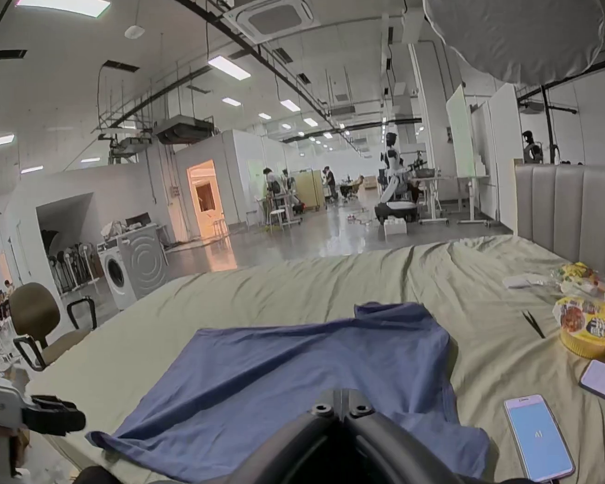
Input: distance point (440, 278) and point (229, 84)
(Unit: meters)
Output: It comes to 8.323m.
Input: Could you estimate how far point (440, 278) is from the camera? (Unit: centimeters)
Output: That's 74.3cm.
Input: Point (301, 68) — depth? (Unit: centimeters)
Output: I'd say 726.5cm.
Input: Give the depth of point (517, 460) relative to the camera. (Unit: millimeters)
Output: Somewhere near 164mm.
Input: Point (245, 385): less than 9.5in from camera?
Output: Nope
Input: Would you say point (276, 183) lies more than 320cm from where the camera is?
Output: Yep
